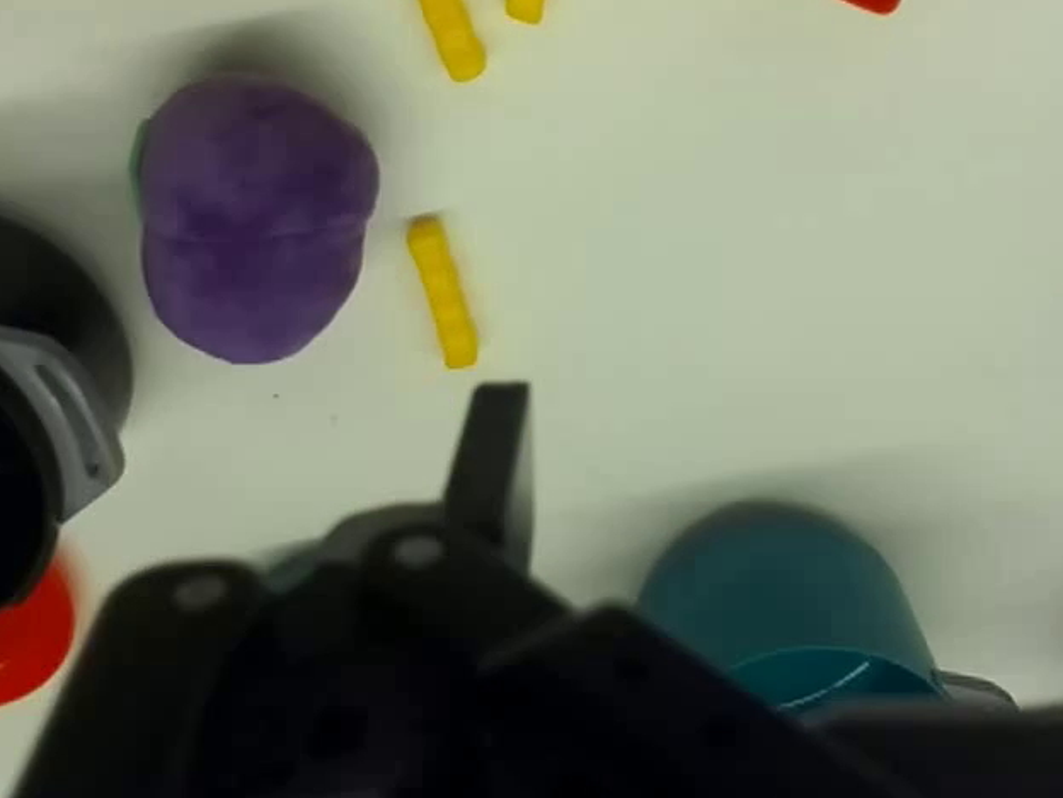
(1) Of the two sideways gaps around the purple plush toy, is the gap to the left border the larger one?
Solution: no
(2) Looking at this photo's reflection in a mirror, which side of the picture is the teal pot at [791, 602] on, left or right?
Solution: left
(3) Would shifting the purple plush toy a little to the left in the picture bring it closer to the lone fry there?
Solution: no
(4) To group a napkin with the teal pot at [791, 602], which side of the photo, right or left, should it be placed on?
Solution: right
